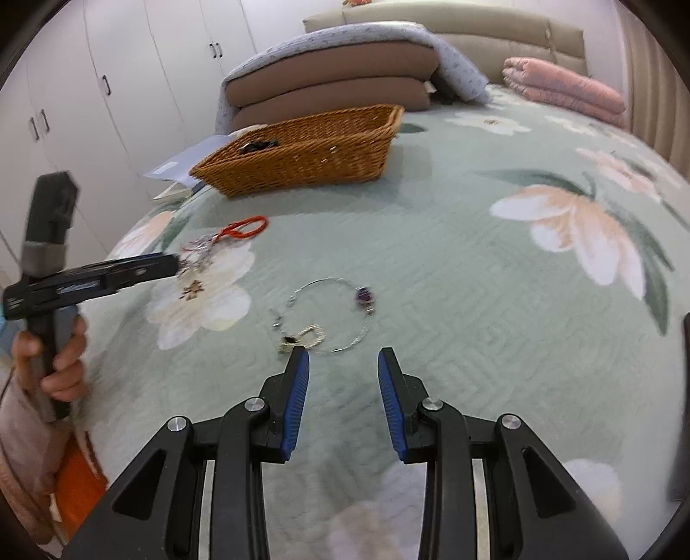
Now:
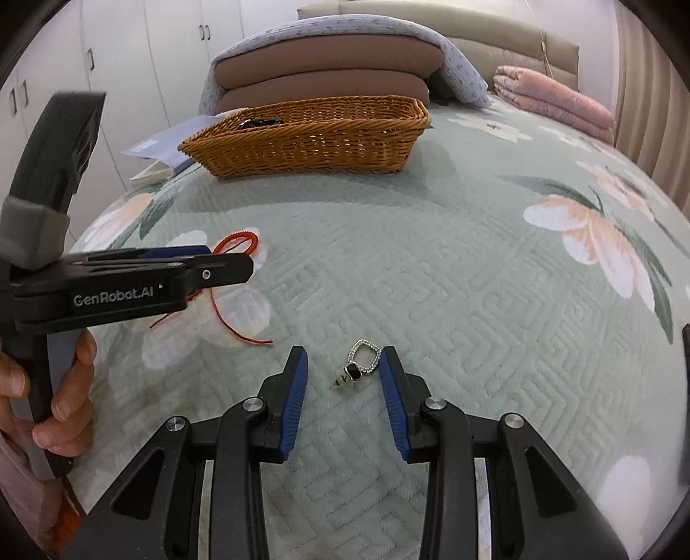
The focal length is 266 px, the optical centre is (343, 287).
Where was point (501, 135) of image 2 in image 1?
[496, 130]
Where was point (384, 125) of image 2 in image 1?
[353, 139]
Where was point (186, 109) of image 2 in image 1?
[206, 125]
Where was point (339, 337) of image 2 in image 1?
[293, 322]
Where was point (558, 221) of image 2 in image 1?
[532, 210]
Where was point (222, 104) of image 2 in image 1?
[235, 121]
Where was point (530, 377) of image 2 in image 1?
[456, 361]
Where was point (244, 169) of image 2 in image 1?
[246, 188]
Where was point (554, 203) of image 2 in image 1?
[532, 193]
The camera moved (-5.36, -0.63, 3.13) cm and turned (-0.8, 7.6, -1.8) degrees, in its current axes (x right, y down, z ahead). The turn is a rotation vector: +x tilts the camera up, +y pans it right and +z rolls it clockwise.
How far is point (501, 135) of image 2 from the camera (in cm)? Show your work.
Match in image 1: (496, 130)
Lens distortion: too large to triangulate
Depth ≈ 38.1 cm
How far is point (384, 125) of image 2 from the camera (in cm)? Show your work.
Match in image 1: (353, 139)
Lens distortion: too large to triangulate
Depth ≈ 19.2 cm
